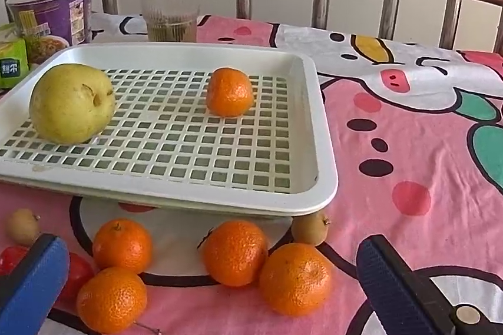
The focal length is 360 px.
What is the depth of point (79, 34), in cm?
47.6
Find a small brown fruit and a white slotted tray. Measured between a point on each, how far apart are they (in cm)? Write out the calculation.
Small brown fruit: at (308, 229), depth ≈ 21.5 cm
White slotted tray: at (164, 152), depth ≈ 29.7 cm
Difference across the image ≈ 10.8 cm
Depth difference = 29.7 - 21.5 = 8.2 cm
Total distance = √(difference across the image² + depth difference²) = √(10.8² + 8.2²) = 13.6 cm
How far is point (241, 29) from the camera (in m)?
0.58
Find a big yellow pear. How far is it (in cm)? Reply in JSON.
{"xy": [72, 101], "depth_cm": 26.2}
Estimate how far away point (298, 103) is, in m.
0.34
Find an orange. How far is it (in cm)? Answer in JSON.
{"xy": [295, 282], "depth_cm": 17.3}
